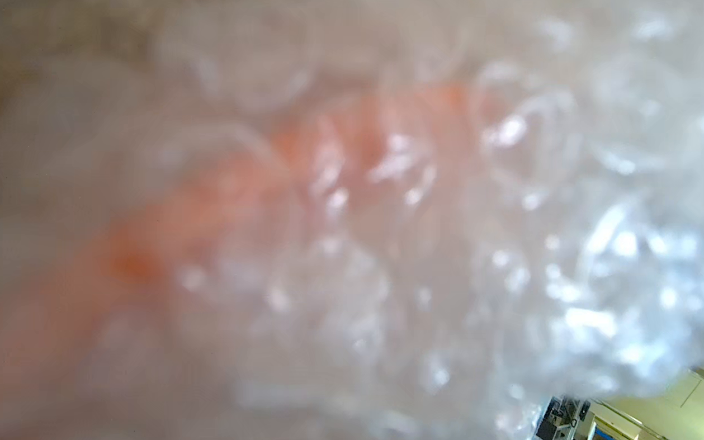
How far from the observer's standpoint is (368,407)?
7.0cm

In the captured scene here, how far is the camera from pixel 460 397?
0.245ft

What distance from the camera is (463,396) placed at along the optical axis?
0.247 feet

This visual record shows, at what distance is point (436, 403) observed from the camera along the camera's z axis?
2.85 inches
